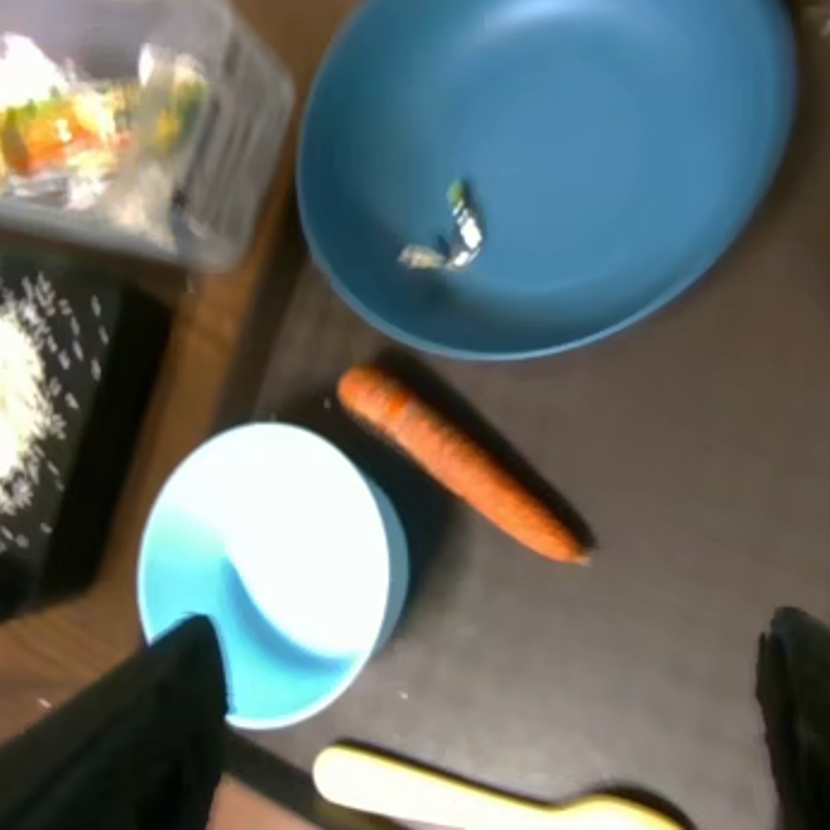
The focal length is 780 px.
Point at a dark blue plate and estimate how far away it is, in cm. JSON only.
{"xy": [576, 87], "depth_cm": 35.1}
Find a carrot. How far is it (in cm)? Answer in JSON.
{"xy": [380, 401], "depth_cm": 33.2}
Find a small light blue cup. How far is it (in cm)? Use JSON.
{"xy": [274, 555], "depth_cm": 36.3}
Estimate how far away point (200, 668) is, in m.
0.087
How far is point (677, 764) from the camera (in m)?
0.294
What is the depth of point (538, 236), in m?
0.345
